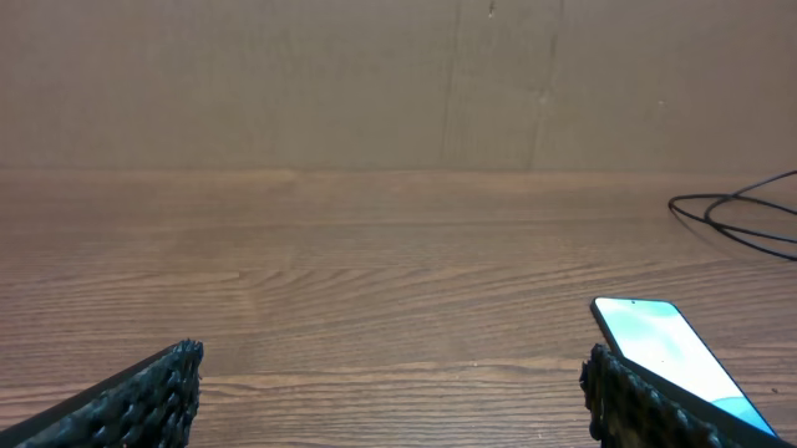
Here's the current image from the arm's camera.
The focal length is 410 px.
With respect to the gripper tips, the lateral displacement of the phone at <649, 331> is 208 millimeters to the right.
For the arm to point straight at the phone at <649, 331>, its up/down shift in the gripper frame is 154 millimeters down.
